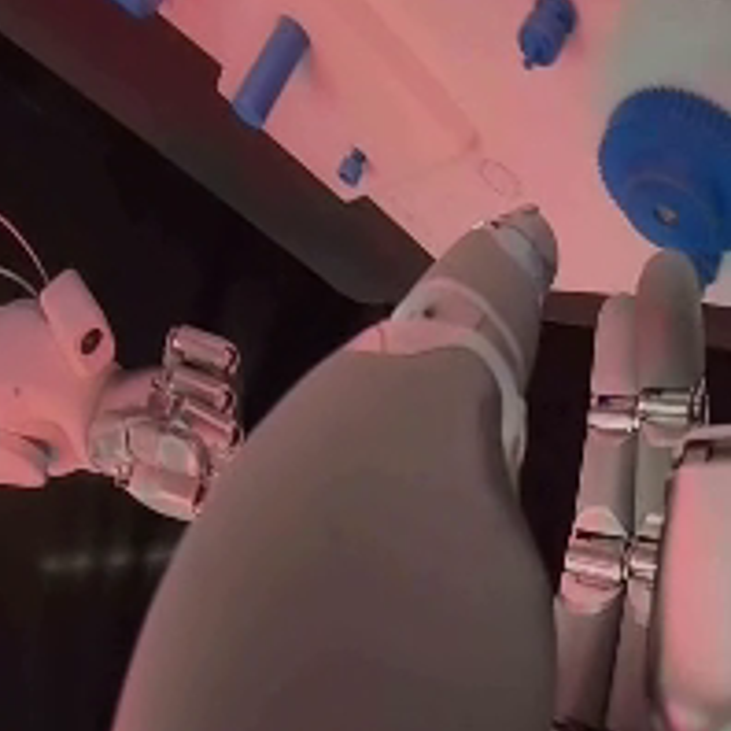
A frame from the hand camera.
Query: nearer the camera? the point at (470, 182) or the disc seen at (681, 171)
Result: disc seen at (681, 171)
Query: Could you work out the distance between the disc seen at (681, 171) and the point at (503, 145)? (Unit: centimetres) Number only.
Result: 10.2
Query: Please tell me the depth of the point at (555, 71) as seen from the camera. (Unit: centimetres) Number only.
Result: 16.9
Query: What's the camera's distance to the point at (503, 145)? (Unit: centimetres) Number only.
Result: 23.1
Query: Find out if the point at (522, 186) is farther than 33 cm from the camera
Result: No.
Query: Give me the range from the camera to the point at (374, 105). (Unit: centimetres) Number only.
Result: 24.0
Query: Could you estimate how far the point at (478, 127) is from the camera? (Unit: centimetres) Number only.
Result: 23.0
Query: In three-dimensional space, how far apart are the point at (359, 101) and the point at (522, 186)? (Unit: centimetres) Number only.
Result: 8.9
